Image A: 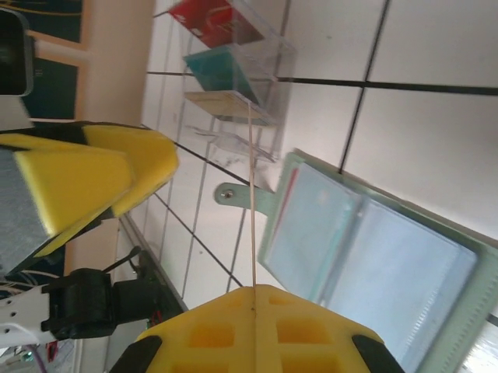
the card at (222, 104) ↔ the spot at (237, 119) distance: 1.1 in
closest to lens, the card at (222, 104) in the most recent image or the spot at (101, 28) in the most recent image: the card at (222, 104) in the most recent image
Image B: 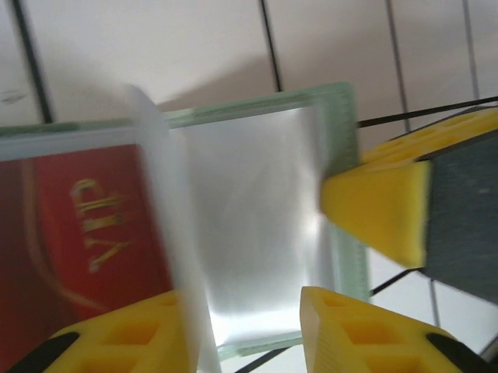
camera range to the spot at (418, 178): 3.4 in
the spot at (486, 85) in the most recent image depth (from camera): 10.1 in
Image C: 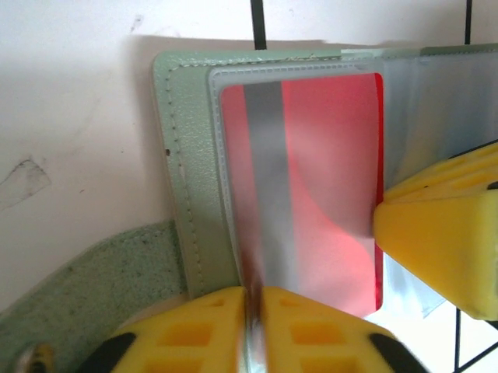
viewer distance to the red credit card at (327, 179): 3.8 in
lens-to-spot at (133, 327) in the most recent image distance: 2.7 in
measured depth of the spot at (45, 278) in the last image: 2.8 in
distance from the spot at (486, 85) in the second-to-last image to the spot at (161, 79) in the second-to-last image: 10.8 in
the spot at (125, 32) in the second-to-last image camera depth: 4.6 in
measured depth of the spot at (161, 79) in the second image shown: 4.8 in
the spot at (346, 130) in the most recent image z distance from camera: 3.9 in
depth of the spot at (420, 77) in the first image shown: 6.7 in
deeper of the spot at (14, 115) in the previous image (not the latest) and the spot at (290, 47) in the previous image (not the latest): the spot at (290, 47) in the previous image (not the latest)
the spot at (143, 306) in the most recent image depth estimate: 3.2 in
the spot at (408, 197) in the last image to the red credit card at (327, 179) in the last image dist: 1.0 in
